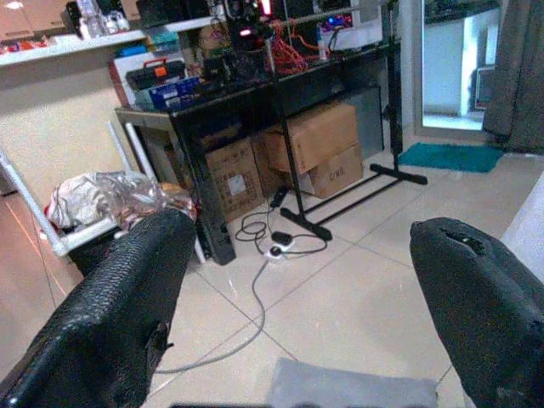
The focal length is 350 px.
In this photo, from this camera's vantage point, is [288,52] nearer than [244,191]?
Yes

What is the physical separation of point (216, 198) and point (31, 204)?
0.700 meters

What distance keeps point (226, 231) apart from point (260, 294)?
29.5cm

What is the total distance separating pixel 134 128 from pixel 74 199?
379mm

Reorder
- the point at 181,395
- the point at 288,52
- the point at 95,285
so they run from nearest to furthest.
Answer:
the point at 95,285, the point at 181,395, the point at 288,52

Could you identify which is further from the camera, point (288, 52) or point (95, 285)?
point (288, 52)

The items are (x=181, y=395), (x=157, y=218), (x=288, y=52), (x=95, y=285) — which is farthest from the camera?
(x=288, y=52)

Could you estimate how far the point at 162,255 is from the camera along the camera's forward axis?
0.255 feet

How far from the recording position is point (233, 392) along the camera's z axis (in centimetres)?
93.5

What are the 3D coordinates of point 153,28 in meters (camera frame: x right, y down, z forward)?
(-0.528, -0.752, 1.461)

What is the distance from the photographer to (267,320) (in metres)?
1.122

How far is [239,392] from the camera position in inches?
36.69

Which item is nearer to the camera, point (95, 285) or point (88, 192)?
point (95, 285)

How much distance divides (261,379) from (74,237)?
3.058 ft

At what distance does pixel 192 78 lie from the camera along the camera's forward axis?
147.4cm

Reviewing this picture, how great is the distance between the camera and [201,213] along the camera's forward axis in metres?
1.326

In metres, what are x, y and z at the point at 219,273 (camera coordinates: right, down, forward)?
(-0.227, 0.273, 1.370)

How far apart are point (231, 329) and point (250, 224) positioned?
0.604m

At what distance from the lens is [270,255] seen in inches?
53.92

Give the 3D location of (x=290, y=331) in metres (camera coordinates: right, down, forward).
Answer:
(0.041, 0.393, 1.065)

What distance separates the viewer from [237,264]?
1.396m

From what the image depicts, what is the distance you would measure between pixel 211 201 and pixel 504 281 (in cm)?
128.6

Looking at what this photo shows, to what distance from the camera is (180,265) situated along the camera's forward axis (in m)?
0.096
